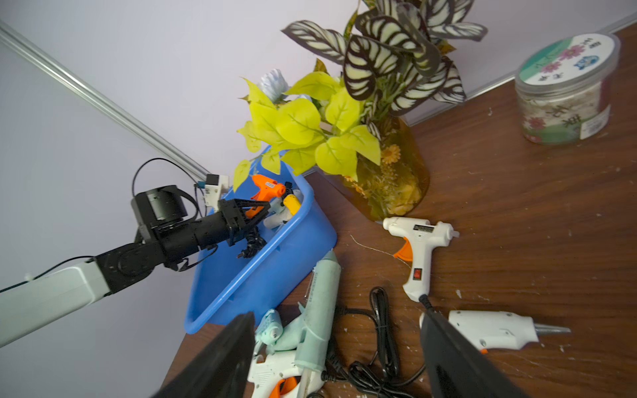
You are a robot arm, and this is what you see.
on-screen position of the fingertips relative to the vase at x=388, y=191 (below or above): below
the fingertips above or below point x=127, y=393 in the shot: above
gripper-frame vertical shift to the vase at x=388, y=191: down: 5.7 cm
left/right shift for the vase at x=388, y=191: right: 8.5 cm
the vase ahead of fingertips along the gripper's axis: 25.8 cm
